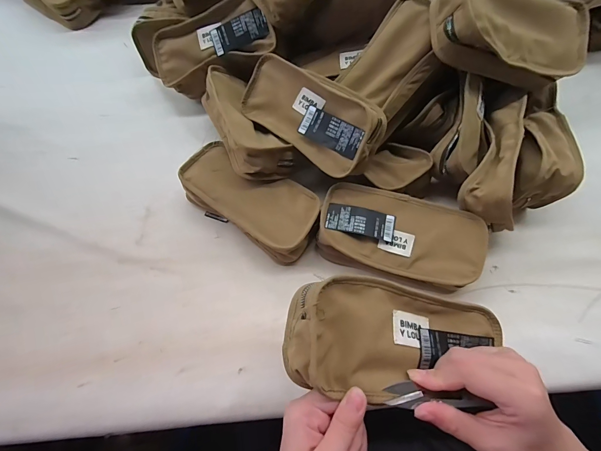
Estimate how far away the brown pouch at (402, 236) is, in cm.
38.0
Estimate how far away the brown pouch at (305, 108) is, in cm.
39.4
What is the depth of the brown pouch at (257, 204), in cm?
41.1
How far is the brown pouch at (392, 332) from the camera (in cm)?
26.1
